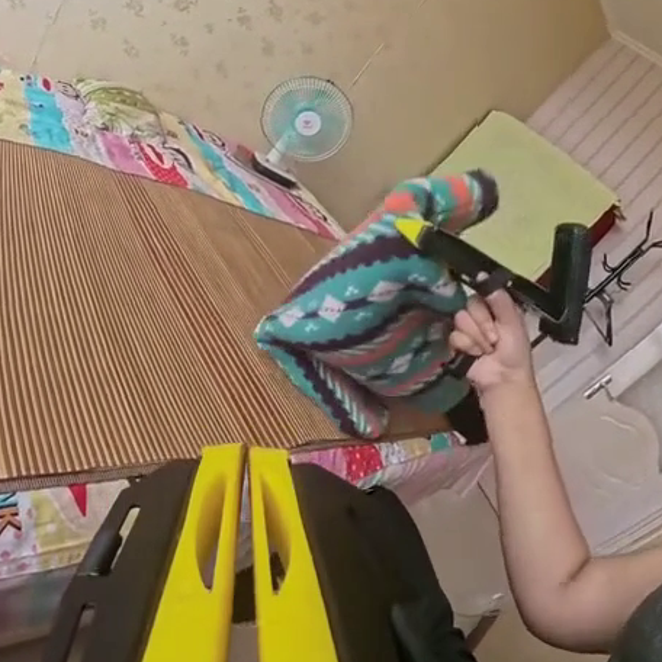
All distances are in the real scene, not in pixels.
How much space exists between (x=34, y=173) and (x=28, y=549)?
839 millimetres

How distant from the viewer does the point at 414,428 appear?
3.357 ft

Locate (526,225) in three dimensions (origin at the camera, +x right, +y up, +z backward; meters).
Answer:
(1.365, 0.793, -2.794)

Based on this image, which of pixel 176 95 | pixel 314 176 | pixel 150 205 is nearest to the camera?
pixel 150 205

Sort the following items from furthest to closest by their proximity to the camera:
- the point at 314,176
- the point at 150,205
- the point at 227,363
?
the point at 314,176 > the point at 150,205 > the point at 227,363

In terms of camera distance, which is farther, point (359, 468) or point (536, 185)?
point (536, 185)

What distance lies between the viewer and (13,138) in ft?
2.723

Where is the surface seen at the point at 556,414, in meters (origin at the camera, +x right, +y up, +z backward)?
(1.733, -0.518, -2.889)

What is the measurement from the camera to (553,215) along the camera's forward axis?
2.701 m

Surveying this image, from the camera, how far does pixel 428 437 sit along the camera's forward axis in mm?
1046

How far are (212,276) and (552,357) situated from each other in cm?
285.4

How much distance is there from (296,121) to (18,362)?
1886 mm

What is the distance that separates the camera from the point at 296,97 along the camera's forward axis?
6.221ft

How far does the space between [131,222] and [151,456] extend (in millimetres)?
613

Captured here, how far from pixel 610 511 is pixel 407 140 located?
301.0 centimetres

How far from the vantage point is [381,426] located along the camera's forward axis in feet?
2.777

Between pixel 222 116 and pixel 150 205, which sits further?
pixel 222 116

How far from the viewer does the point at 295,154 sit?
6.885ft

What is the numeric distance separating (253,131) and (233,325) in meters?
1.822

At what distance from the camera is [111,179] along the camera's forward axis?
38.18 inches

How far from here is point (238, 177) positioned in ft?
5.601

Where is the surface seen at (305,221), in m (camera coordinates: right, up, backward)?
(-0.096, 0.473, -1.781)

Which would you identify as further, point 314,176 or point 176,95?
point 314,176
